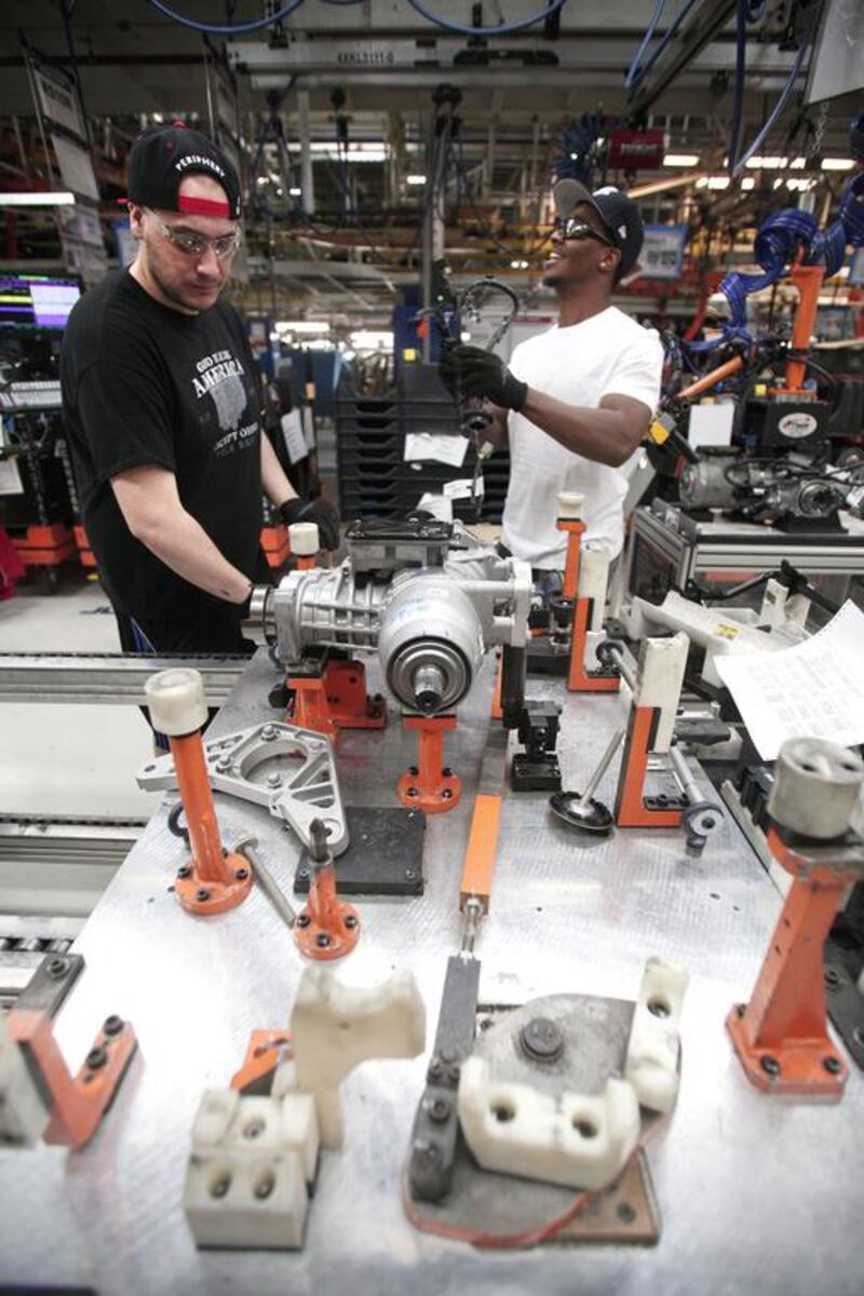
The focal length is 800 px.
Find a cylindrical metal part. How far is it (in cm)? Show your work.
Position in the image: (430, 639)
Edges: (426, 575), (435, 709)
Span in the image = √((435 − 426)² + (709 − 575)²) = 134 px
True span ≈ 14.7 cm
Distance = focal length × true span ÷ span in the image = 800 × 14.7 ÷ 134 = 87.8 cm
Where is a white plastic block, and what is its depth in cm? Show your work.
Position in the image: (547, 1129)
Edges: (459, 1110), (635, 1146)
Span in the image = √((635 − 459)² + (1146 − 1110)²) = 180 px
True span ≈ 13.2 cm
Distance = focal length × true span ÷ span in the image = 800 × 13.2 ÷ 180 = 58.7 cm
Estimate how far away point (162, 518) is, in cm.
127.9
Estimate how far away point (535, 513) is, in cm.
189.5
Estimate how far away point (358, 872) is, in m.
0.891
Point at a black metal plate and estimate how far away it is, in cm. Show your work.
Position in the image: (376, 854)
Edges: (294, 889), (423, 831)
Span in the image = √((423 − 294)² + (889 − 831)²) = 141 px
True span ≈ 16.1 cm
Distance = focal length × true span ÷ span in the image = 800 × 16.1 ÷ 141 = 91.3 cm
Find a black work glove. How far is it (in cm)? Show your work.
Position in the image: (487, 377)
Edges: (453, 351), (524, 403)
Span in the image = √((524 − 453)² + (403 − 351)²) = 88 px
True span ≈ 15.2 cm
Distance = focal length × true span ÷ span in the image = 800 × 15.2 ÷ 88 = 138.2 cm
